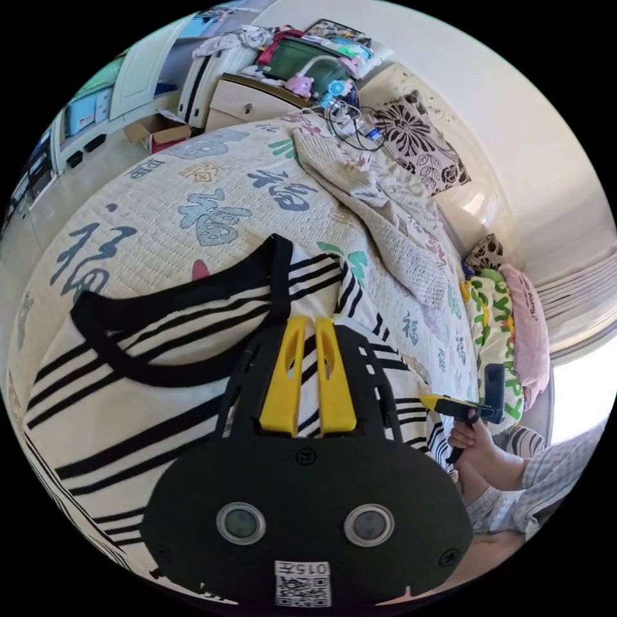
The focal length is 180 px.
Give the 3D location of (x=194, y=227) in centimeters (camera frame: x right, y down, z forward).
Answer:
(-12.1, -8.9, 14.9)

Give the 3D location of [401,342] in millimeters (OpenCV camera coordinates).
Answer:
(146, 46, 271)

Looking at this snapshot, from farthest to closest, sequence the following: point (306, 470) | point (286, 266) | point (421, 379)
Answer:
point (421, 379), point (286, 266), point (306, 470)

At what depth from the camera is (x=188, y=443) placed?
92 mm

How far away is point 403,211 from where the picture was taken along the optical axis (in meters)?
0.510

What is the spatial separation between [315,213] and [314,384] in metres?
0.231

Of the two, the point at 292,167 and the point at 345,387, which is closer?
the point at 345,387

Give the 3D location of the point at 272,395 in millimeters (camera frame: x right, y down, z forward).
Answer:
(-17, 34, 71)

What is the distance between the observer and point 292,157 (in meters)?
0.274

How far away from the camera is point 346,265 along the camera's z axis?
20.8 centimetres

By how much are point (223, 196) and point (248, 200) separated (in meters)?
0.031

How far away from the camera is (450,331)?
43.2cm

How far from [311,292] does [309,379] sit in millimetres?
87

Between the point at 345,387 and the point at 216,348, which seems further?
the point at 216,348

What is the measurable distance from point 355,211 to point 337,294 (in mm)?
174

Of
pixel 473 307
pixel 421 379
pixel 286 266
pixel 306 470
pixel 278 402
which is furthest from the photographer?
pixel 473 307

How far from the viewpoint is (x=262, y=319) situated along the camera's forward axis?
14.6 cm

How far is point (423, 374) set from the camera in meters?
0.285

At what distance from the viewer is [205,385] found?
0.112 m

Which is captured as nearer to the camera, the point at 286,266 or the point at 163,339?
the point at 163,339

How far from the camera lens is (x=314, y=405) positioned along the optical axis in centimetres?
15.0

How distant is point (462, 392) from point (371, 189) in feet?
1.925

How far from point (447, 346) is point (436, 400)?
0.239 metres
